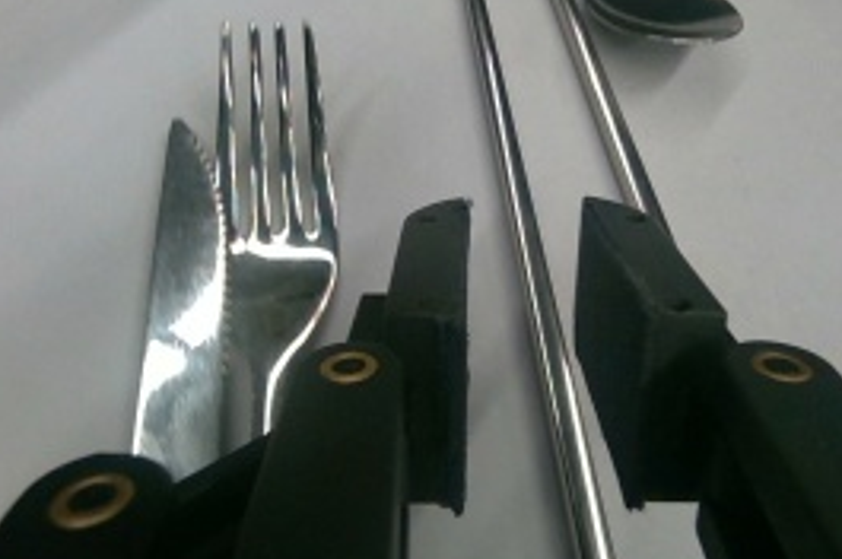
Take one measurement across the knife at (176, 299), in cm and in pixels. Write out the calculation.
Real span ≈ 1.3 cm
Edge pixels: (149, 299), (219, 301)
Apparent span = √((219 - 149)² + (301 - 299)²) = 70 px
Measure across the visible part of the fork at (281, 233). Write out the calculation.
Real span ≈ 2.0 cm
Edge pixels: (229, 236), (334, 232)
Apparent span = √((334 - 229)² + (236 - 232)²) = 105 px
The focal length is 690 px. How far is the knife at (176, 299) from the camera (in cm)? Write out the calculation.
Distance from the camera = focal length · real span / apparent span = 690 · 1.3 / 70 = 12.8 cm
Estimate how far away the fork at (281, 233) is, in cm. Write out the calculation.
Distance from the camera = focal length · real span / apparent span = 690 · 2.0 / 105 = 13.1 cm
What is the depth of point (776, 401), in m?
0.064
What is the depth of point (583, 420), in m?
0.134
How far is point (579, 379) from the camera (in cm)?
13.8
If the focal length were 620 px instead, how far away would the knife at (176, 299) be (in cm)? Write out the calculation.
Distance from the camera = focal length · real span / apparent span = 620 · 1.3 / 70 = 11.5 cm
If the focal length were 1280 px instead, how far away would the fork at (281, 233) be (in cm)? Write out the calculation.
Distance from the camera = focal length · real span / apparent span = 1280 · 2.0 / 105 = 24.4 cm
